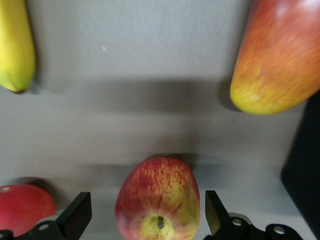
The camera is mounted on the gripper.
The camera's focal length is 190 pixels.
Please estimate how far the plain red round fruit located at (22, 207) lies ahead of the gripper tips along its pointing axis. 0.9 cm
In the wrist camera image, does the gripper need to move up or down to point straight at the plain red round fruit located at (22, 207)? Down
Is the target, the plain red round fruit located at (22, 207), left or right of where the fingers are? Left
